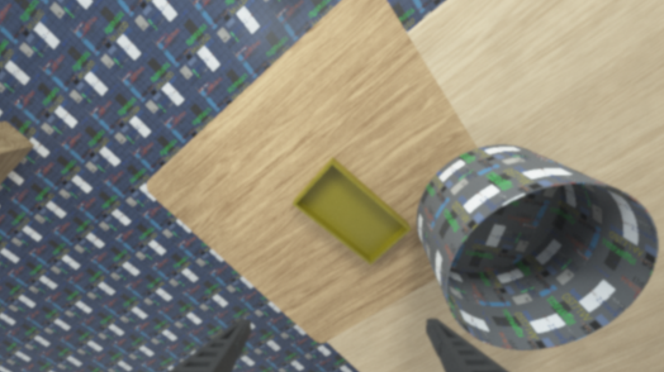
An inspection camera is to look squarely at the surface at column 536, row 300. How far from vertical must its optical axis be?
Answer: 90°
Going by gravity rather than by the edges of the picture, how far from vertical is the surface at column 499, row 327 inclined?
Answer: 0°
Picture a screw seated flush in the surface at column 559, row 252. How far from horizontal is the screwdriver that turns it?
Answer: 0°
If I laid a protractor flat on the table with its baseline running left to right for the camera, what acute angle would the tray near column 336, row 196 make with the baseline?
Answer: 41°
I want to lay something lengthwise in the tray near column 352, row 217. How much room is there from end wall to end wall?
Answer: 6.4 inches
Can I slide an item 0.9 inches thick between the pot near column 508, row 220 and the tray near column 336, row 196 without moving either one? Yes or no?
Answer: no
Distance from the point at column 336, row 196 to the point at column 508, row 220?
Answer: 11.4 inches
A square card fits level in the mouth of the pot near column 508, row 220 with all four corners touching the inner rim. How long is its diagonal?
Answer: 9.1 inches
